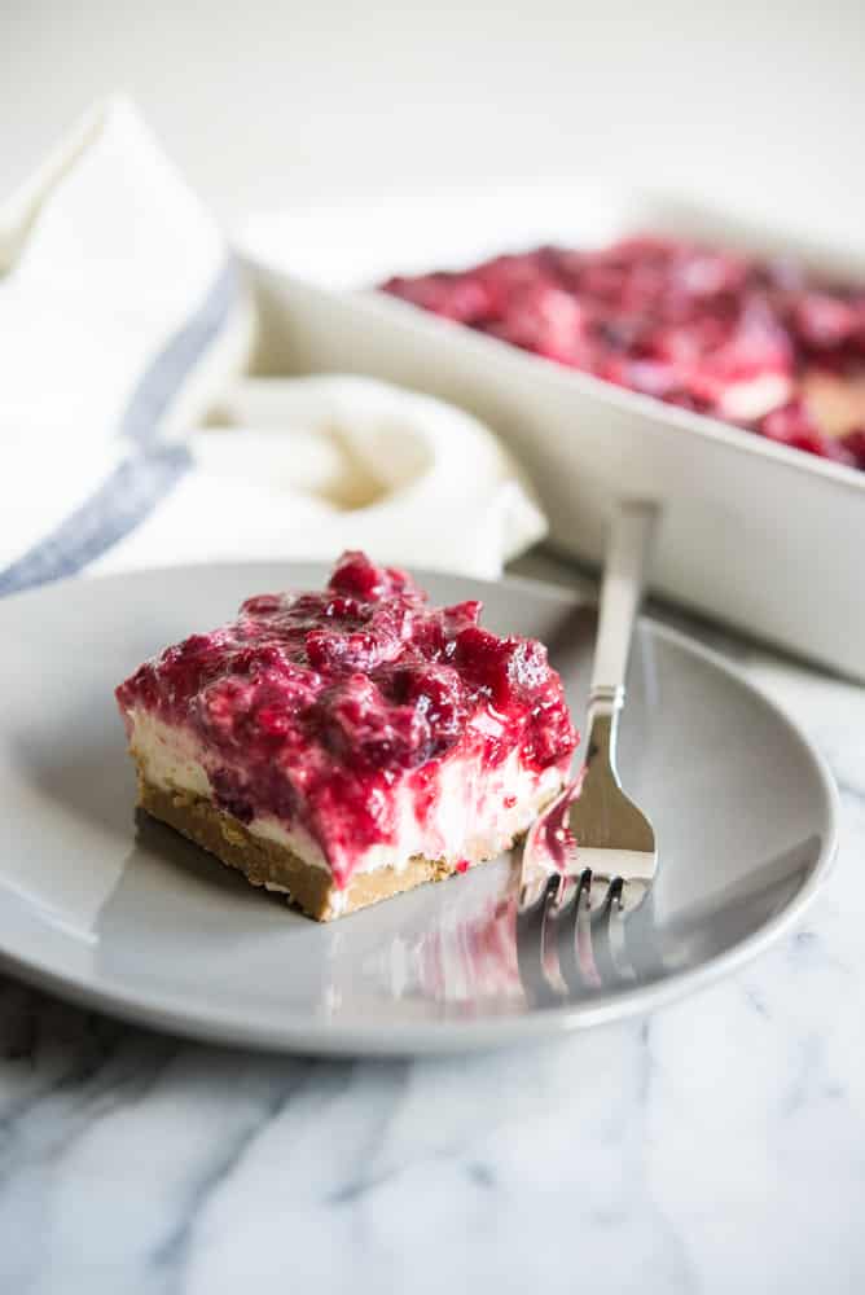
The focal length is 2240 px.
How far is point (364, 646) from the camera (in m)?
0.448
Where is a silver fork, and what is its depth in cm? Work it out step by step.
Pixel: (596, 808)
Edge pixels: (569, 987), (635, 501)
Size in the image = √((635 − 569)² + (987 − 501)²) = 490 px
True size ≈ 9.9 cm
Depth = focal length × true size / size in the image = 2240 × 9.9 / 490 = 45.3 cm
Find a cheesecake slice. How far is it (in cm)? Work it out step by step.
Pixel: (350, 740)
Edge pixels: (128, 740), (575, 736)
Size in the image = √((575 − 128)² + (740 − 736)²) = 447 px
True size ≈ 8.9 cm
Depth = focal length × true size / size in the image = 2240 × 8.9 / 447 = 44.6 cm
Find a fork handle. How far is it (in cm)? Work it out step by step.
Pixel: (620, 601)
Edge pixels: (602, 712), (639, 500)
Size in the image = √((639 − 602)² + (712 − 500)²) = 215 px
True size ≈ 5.2 cm
Depth = focal length × true size / size in the image = 2240 × 5.2 / 215 = 54.2 cm
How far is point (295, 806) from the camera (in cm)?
42.8
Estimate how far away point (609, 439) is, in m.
0.599
